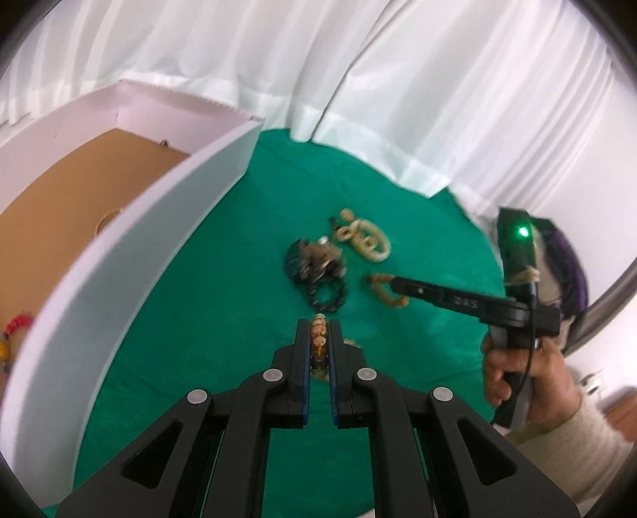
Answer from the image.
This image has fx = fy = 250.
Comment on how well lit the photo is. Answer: The scene is brightly and fairly evenly lit, with white curtains at the back.
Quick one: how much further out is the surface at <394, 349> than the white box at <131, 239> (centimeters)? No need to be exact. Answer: About 16 centimetres
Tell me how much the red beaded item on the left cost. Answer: Can't tell from the photo.
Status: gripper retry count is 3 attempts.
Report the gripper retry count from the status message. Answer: 3 attempts
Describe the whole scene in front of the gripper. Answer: A black two-fingered gripper reaches over a green cloth where several bracelets and beaded items lie in a loose group. A long white box with a brown bottom stands on the left, and white curtains hang behind. On the right, a person's hand holds another black device with a green light.
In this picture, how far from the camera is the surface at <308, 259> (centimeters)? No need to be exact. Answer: About 28 centimetres
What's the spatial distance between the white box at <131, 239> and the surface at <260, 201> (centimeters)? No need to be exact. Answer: About 24 centimetres
